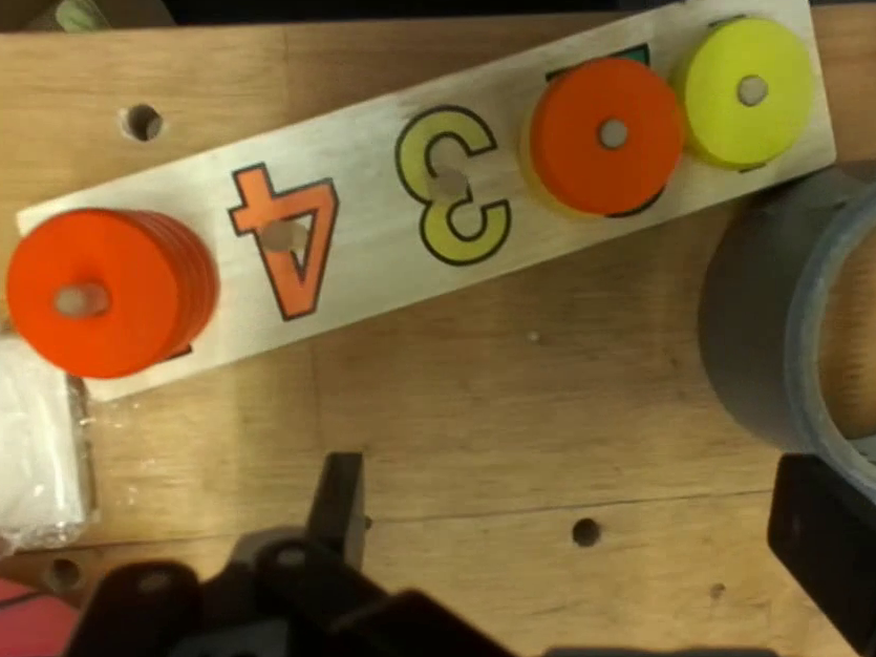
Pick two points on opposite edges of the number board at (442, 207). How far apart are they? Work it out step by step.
True size: about 5.2 cm
Edges: (406, 91), (467, 285)
Size in the image = sqrt((467 - 406)^2 + (285 - 91)^2) = 203 px
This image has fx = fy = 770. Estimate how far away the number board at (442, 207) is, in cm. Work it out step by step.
Depth = focal length * true size / size in the image = 770 * 5.2 / 203 = 19.7 cm
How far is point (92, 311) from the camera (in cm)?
16.0
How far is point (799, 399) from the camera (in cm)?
18.9
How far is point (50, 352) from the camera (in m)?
0.162
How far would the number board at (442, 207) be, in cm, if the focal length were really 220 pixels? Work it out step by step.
Depth = focal length * true size / size in the image = 220 * 5.2 / 203 = 5.6 cm
